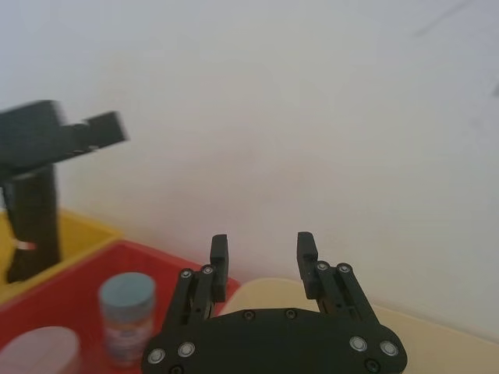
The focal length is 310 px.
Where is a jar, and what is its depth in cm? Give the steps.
Location: (127, 299)
Endpoints: (103, 320), (153, 320)
Apparent span = 153 - 103 = 50 px
True span ~ 4.5 cm
Depth = focal length * true span / apparent span = 310 * 4.5 / 50 = 27.9 cm
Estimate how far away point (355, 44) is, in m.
0.27
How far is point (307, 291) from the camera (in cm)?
14.9
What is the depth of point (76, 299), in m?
0.33
